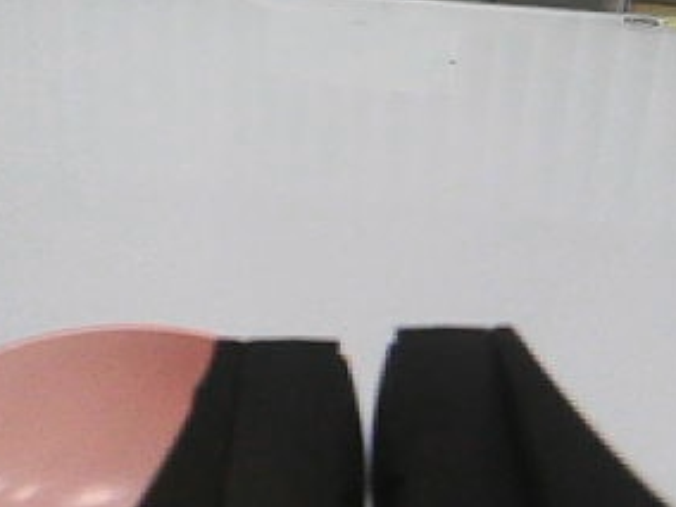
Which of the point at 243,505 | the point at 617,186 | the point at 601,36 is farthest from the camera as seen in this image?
the point at 601,36

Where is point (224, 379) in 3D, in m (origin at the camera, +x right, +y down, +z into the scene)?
(-0.010, 0.011, 0.105)

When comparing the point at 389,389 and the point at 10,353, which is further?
the point at 10,353

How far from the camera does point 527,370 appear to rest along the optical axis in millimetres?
105

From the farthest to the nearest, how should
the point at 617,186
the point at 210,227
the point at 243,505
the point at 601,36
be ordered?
the point at 601,36 → the point at 617,186 → the point at 210,227 → the point at 243,505

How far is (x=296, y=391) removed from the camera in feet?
0.336

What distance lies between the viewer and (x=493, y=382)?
0.347 ft

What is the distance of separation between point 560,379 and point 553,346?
24mm

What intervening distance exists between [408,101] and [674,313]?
241 millimetres

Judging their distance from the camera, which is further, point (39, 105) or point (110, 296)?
point (39, 105)

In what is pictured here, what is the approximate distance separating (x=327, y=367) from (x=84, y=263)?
0.420 meters

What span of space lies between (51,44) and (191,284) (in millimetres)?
307

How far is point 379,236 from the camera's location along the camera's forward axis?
54.8 centimetres

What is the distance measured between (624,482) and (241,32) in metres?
0.718

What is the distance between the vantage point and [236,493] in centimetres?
8.9

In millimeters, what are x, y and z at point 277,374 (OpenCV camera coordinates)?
(-5, 11, 105)

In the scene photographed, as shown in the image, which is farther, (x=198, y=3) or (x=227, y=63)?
(x=198, y=3)

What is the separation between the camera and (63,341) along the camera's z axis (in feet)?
1.209

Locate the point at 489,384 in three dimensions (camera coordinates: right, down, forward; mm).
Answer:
(13, 11, 105)

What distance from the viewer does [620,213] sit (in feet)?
1.918

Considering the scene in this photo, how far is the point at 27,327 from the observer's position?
0.470 meters

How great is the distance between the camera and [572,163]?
631 millimetres

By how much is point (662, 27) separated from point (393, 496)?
0.802m
